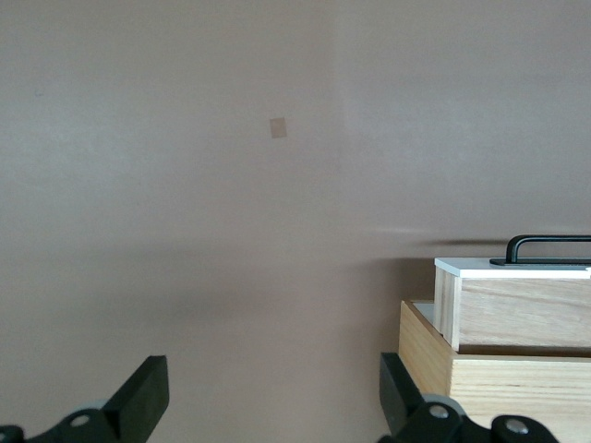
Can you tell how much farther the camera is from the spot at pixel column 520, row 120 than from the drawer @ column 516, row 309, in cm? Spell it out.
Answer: fourteen centimetres
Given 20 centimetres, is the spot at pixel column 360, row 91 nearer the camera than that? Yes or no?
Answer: no
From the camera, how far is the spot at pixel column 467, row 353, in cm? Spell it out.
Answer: forty-one centimetres
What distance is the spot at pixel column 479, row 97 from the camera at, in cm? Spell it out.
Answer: fifty-four centimetres
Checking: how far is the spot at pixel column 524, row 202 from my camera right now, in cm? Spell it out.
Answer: fifty-six centimetres
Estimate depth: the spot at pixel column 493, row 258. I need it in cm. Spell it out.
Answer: fifty-three centimetres
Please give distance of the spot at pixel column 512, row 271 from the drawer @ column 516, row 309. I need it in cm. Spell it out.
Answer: five centimetres
